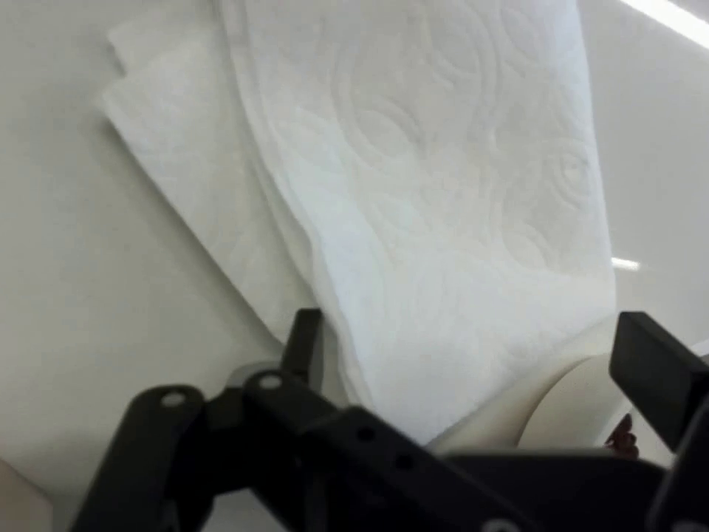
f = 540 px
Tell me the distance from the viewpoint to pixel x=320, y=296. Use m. about 0.18 m
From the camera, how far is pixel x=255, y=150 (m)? about 0.16 m
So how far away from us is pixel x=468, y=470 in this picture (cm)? about 9 cm
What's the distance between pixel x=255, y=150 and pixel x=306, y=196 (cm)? about 2 cm
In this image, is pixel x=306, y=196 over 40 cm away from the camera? no
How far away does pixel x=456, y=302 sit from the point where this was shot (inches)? about 8 in
